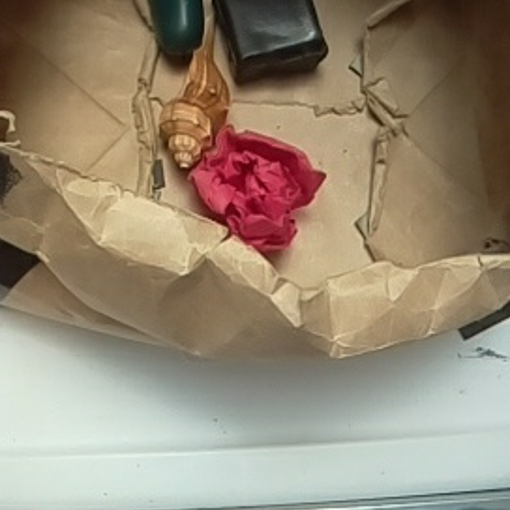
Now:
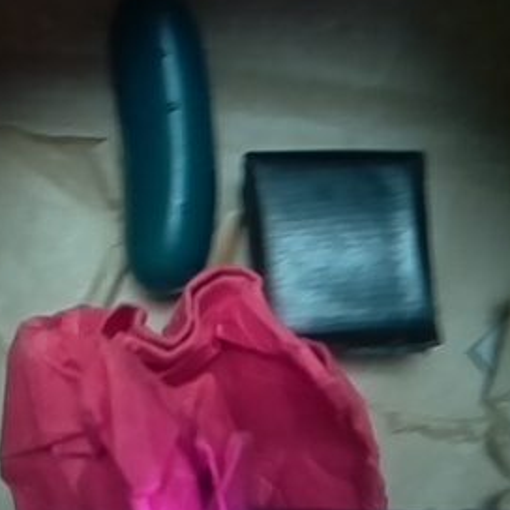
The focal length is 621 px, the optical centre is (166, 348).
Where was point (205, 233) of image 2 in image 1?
[199, 20]
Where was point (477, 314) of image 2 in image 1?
[349, 47]
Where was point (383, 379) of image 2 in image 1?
[306, 89]
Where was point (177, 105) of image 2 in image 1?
out of view
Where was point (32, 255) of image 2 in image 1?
[105, 56]
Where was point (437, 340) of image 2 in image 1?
[325, 48]
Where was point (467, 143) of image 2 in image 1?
out of view
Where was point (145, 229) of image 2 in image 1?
[168, 19]
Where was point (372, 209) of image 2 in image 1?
out of view
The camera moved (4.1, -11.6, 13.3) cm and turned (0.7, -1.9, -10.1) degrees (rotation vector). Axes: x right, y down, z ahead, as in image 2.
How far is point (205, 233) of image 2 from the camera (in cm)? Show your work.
Same point in image 1: (199, 20)
Lens distortion: too large to triangulate
Estimated depth ≈ 14.8 cm
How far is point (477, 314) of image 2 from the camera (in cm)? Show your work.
Same point in image 1: (349, 47)
Lens distortion: too large to triangulate
Estimated depth ≈ 16.1 cm
